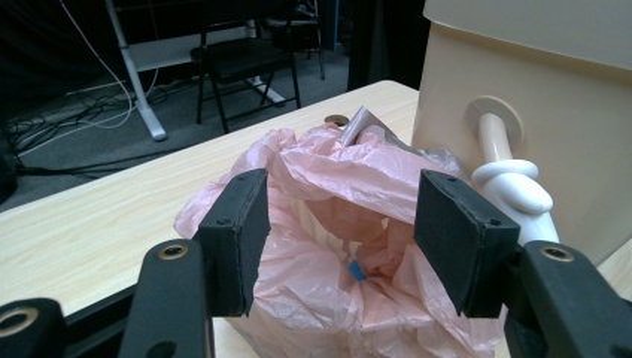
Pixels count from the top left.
Q1. Tell me the distance from the viewpoint to the spot at pixel 479,291. Don't use digits.
A1. seven centimetres

Q2. Any idea how far the spot at pixel 446,164 is from the spot at pixel 309,82? Don't use digits.
A2. two hundred twenty centimetres

Q3. What's the depth of the spot at pixel 242,218 in this frame? Don't use digits.
A3. eight centimetres

Q4. How far into the scene is the spot at pixel 309,82, counting from the camera? Don't use digits.
A4. two hundred thirty-one centimetres

Q5. From this vantage point, how far off is the spot at pixel 441,328? Don't use digits.
A5. eighteen centimetres

Q6. What depth does the camera see the spot at pixel 23,108 at? Don't use digits.
A6. one hundred seventy-nine centimetres

Q7. quick q: the spot at pixel 446,164 farther from cam than the spot at pixel 88,291? Answer yes or no.
A7. no

